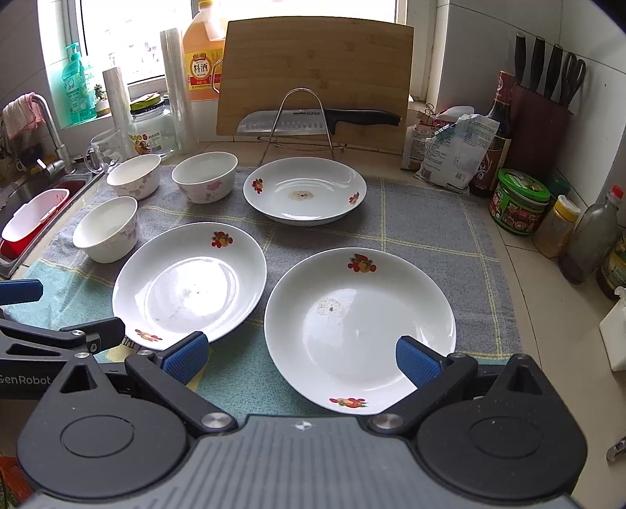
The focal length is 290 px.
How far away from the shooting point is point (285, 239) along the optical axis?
1.239 feet

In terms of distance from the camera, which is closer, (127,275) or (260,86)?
(127,275)

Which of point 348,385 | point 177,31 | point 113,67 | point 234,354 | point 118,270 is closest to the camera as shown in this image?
point 348,385

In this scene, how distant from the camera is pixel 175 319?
0.285m

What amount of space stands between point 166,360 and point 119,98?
2.275ft

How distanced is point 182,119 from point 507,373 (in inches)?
26.18

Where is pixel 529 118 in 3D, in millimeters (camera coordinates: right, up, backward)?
(398, 259, -343)

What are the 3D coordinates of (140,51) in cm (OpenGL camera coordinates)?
(-49.0, 64.8, -59.4)

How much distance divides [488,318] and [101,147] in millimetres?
760

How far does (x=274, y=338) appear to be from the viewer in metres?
0.248

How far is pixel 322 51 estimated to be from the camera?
0.412 m

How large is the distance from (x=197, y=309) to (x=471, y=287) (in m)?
0.322

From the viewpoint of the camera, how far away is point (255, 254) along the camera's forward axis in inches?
12.60

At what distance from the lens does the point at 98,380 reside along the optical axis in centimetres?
6.1

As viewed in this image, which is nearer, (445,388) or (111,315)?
(445,388)

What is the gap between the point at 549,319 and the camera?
277mm

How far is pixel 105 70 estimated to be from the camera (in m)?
0.429

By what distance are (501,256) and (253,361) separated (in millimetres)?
366

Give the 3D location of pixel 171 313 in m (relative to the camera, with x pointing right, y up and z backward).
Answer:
(-0.142, -0.051, -0.290)

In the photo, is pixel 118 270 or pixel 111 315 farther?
pixel 118 270

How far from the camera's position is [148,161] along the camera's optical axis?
473mm

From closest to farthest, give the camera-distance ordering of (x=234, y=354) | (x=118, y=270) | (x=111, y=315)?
1. (x=234, y=354)
2. (x=111, y=315)
3. (x=118, y=270)

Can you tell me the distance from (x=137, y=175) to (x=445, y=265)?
54.2cm
